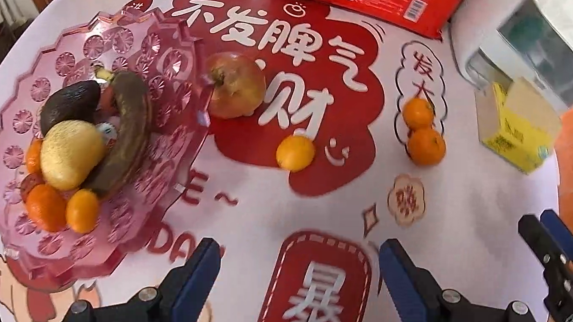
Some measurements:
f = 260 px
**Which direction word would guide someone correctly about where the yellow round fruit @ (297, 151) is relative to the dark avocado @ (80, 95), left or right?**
Right

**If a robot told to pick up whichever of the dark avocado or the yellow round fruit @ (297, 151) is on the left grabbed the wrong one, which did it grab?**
The yellow round fruit

